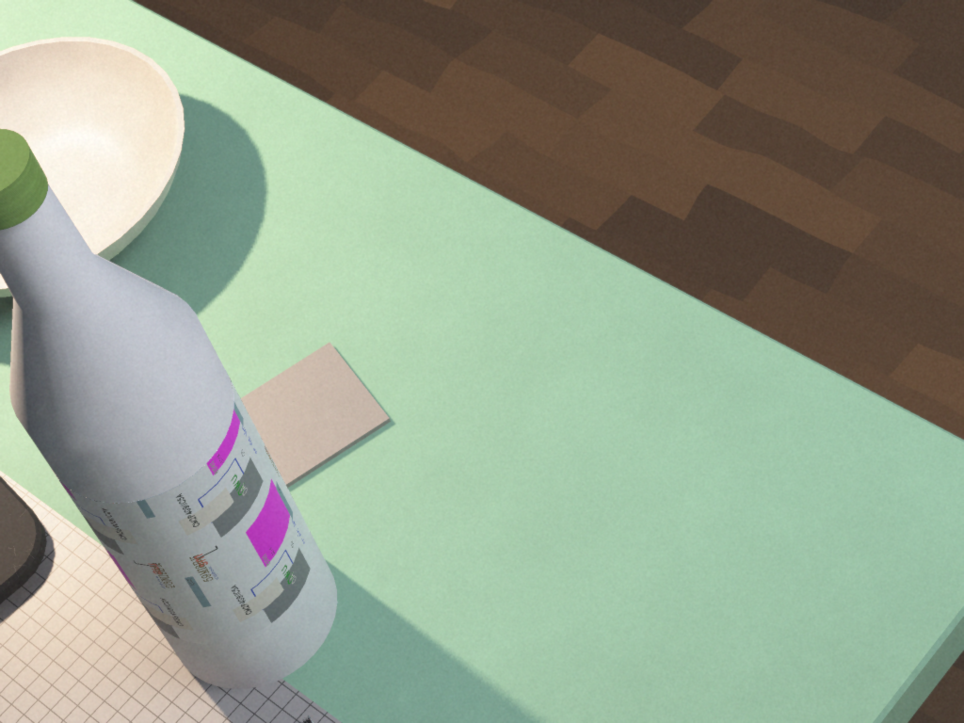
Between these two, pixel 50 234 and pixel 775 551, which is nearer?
pixel 50 234

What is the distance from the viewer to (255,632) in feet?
2.998

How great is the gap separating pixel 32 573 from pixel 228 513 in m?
0.184

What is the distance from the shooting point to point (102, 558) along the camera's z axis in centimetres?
100.3

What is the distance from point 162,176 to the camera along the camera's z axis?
3.648 feet

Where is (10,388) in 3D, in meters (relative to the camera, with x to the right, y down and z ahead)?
(-0.174, 0.010, 0.819)

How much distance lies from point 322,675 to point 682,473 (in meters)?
0.178

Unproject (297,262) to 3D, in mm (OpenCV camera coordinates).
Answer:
(-90, -49, 1083)

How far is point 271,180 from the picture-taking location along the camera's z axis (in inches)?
44.05

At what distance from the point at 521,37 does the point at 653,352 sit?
3.713 feet

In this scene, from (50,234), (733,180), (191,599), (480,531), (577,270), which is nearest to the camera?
(50,234)

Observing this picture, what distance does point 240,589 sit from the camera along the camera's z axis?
88.9 cm

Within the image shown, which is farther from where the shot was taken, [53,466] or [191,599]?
[191,599]

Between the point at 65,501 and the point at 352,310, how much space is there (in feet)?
0.530

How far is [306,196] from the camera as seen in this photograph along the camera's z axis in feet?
3.633

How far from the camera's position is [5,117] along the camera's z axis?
1163mm

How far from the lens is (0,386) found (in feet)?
3.533
